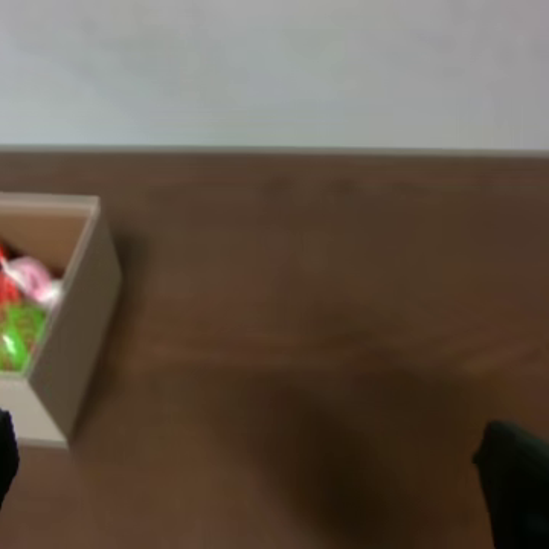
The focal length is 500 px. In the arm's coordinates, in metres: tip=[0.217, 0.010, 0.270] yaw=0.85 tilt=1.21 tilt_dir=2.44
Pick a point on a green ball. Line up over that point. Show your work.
Green ball: at (11, 328)
Going straight down, the gripper lands: below the image
Error right in the image ≈ -0.180 m
Error up in the image ≈ 0.180 m
Image right, in the arm's axes = (cos(yaw), sin(yaw)) = (cos(0.85), sin(0.85)) = (0.660, 0.751)
Image up, in the arm's axes = (-sin(yaw), cos(yaw)) = (-0.751, 0.660)
Move = error right × image right + error up × image up = -0.180 × (0.660, 0.751) + 0.180 × (-0.751, 0.660) = (-0.254, -0.016) m
Goal = tip + move = (0.217, 0.010) + (-0.254, -0.016) = (-0.037, -0.006) m
Length of the move = √((-0.254)² + (-0.016)²) = 0.255 m
Lined up before moving (within 0.02 m)? 0.255 ≥ 0.02, so no
